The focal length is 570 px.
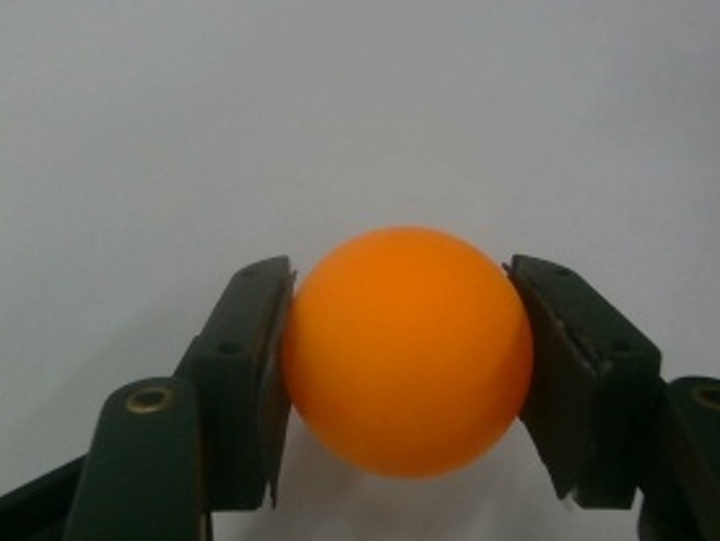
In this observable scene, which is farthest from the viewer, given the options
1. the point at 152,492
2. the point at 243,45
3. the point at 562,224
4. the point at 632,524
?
the point at 243,45

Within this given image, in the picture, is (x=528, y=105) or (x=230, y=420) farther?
(x=528, y=105)

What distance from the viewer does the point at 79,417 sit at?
0.386 feet

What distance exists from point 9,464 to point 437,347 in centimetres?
9.6

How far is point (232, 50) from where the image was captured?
18.1 cm

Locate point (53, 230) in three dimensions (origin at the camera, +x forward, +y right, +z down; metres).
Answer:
(0.140, -0.077, -0.010)

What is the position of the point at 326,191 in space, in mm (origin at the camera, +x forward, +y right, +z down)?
(156, -9, -22)

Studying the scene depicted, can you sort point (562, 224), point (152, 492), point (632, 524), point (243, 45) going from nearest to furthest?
point (152, 492)
point (632, 524)
point (562, 224)
point (243, 45)

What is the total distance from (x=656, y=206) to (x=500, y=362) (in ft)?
0.413

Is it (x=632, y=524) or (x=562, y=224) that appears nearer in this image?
(x=632, y=524)

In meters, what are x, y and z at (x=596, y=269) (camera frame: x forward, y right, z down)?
(0.155, 0.064, 0.000)

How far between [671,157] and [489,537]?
133 millimetres

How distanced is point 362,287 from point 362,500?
0.215ft

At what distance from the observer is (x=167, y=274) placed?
0.137 meters

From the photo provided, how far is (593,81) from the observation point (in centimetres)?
19.5

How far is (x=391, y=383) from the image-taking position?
6.6 centimetres

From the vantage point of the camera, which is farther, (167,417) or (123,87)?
(123,87)

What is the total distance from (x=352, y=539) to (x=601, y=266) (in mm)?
97

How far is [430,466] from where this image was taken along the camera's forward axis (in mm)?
71

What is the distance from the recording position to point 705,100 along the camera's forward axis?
0.651 feet

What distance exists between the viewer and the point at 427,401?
6.7 cm

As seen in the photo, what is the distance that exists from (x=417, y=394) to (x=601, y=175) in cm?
13.4

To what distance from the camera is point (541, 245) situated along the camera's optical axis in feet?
0.514
